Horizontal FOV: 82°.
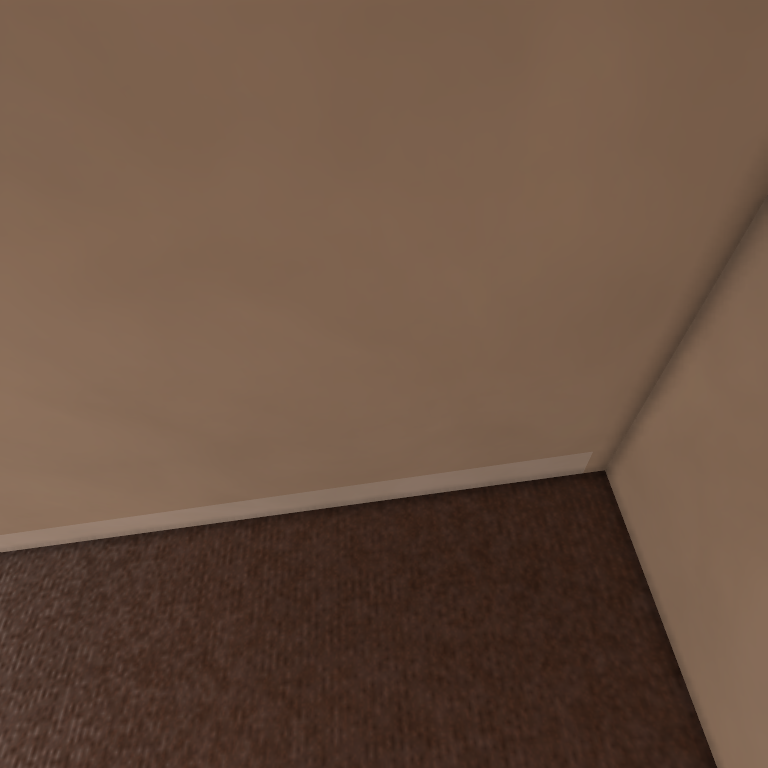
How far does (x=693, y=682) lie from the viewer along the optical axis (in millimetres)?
794

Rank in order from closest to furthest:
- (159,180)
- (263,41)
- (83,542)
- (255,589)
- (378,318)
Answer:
1. (263,41)
2. (159,180)
3. (378,318)
4. (255,589)
5. (83,542)

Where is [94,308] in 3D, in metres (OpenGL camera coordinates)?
(-0.339, 0.088, -0.518)

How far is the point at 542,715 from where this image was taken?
84.1cm

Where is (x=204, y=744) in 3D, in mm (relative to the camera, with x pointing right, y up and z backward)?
(-371, -746, -916)

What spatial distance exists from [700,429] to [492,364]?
0.312 m

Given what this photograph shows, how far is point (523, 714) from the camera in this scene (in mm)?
847

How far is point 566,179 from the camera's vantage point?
0.425 metres

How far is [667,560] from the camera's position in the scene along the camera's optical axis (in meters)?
0.817

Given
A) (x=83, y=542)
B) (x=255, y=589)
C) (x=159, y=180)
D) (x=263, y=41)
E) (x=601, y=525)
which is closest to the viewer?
(x=263, y=41)

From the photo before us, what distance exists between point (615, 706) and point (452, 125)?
101.2 centimetres

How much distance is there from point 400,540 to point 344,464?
0.278m

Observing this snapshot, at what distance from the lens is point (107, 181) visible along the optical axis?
1.293 feet

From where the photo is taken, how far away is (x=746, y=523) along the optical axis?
57.6 centimetres

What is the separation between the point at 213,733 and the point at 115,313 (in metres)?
0.905

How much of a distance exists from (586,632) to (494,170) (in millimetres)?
910

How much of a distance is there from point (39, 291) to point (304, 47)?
39.2cm

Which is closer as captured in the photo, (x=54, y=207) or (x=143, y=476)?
(x=54, y=207)

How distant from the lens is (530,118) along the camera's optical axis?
0.376 m

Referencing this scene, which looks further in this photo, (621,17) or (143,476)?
(143,476)

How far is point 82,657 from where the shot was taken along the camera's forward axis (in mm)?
1055

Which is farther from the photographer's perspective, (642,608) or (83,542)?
(83,542)

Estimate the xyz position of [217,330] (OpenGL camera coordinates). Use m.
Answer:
(-0.212, 0.068, -0.564)
